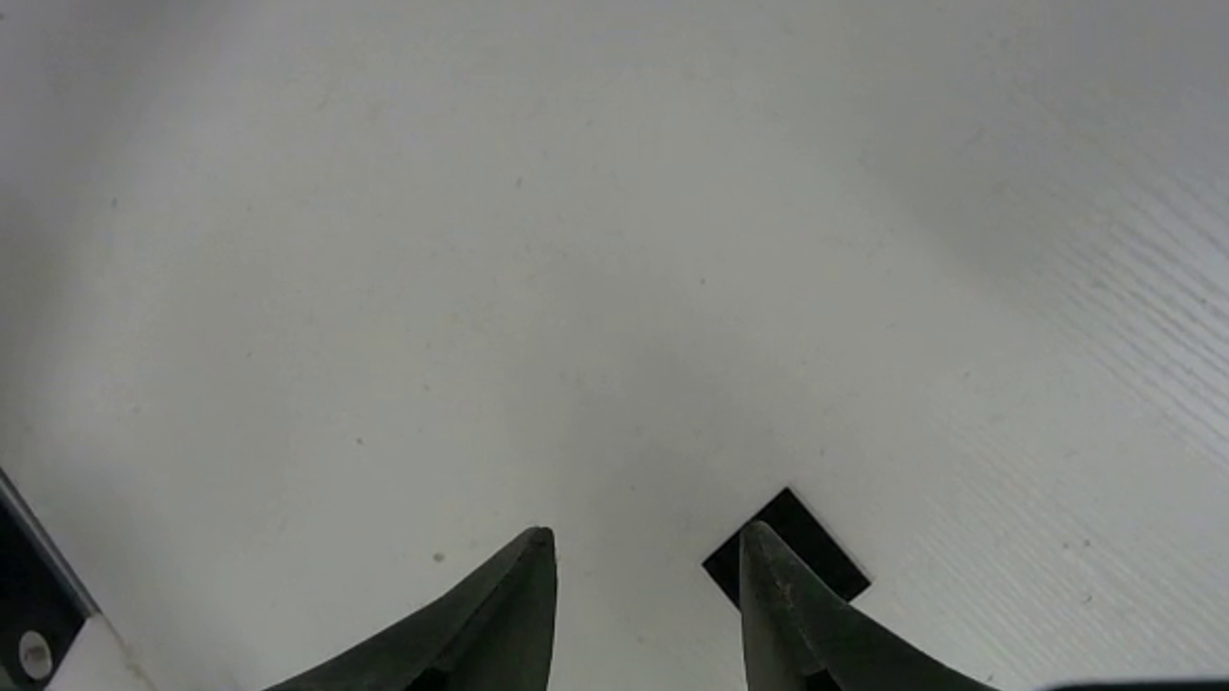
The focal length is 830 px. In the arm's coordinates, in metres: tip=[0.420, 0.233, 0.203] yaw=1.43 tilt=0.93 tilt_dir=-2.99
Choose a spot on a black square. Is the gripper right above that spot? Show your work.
Black square: pixel (786, 515)
Where the gripper would land: (837, 488)
Offset right in the picture ≈ -0.020 m
Offset up in the picture ≈ -0.011 m
Picture right, in the arm's axes = (cos(yaw), sin(yaw)) = (cos(1.43), sin(1.43)) = (0.140, 0.990)
Picture up, in the arm's axes = (-sin(yaw), cos(yaw)) = (-0.990, 0.140)
Move = offset right × picture right + offset up × picture up = -0.020 × (0.140, 0.990) + (-0.011) × (-0.990, 0.140) = (0.008, -0.021) m
Target = tip + move = (0.420, 0.233) + (0.008, -0.021) = (0.428, 0.212) m
Distance to move = √(0.008² + (-0.021)²) = 0.022 m
Lined up (within 0.02 m)? 0.022 ≥ 0.02, so no
